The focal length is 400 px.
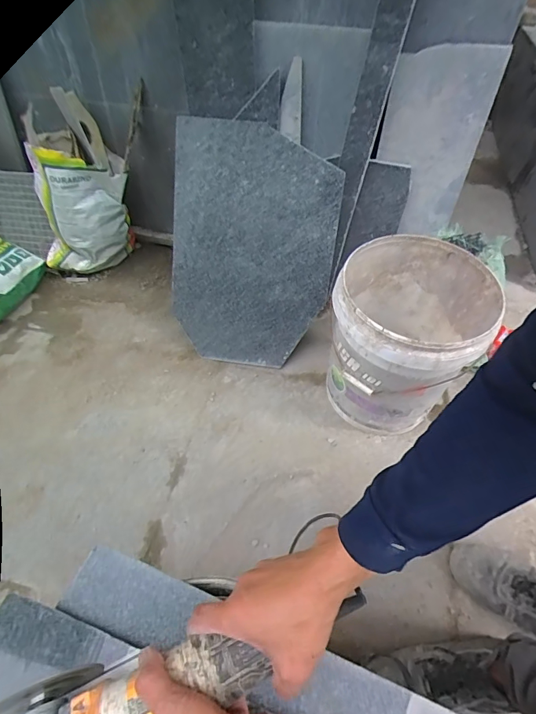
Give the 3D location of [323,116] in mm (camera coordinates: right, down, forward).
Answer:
(144, -628, 1052)

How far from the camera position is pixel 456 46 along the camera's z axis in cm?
88.5

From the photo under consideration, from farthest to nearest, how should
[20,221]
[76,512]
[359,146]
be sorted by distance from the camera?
[20,221]
[359,146]
[76,512]

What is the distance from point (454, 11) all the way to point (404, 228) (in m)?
0.466

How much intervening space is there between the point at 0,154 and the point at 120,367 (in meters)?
0.768

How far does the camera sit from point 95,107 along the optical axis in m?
1.175

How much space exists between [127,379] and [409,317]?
0.767 meters

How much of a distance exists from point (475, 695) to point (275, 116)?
49.07 inches

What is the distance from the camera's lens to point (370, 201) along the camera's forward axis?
3.657 ft

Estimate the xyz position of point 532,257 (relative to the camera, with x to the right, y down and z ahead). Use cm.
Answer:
(95.1, -35.9, 144.7)

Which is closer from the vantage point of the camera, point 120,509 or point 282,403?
point 120,509

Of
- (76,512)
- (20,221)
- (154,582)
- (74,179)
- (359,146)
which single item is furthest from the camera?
(20,221)

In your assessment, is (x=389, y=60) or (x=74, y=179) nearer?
(x=389, y=60)

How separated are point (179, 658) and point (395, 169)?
1.113m

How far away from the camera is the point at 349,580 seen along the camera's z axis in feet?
1.035

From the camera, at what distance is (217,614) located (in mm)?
362

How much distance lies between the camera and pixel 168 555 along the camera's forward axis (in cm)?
80.7

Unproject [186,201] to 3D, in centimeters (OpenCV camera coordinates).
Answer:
(-20.6, -39.5, 102.1)

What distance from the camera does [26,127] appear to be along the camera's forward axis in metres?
1.083

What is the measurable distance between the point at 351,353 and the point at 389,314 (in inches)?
10.31

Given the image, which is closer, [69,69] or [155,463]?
[155,463]

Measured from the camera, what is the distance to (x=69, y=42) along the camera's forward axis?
0.995 m

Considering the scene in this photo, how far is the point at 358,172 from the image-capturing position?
104.0cm
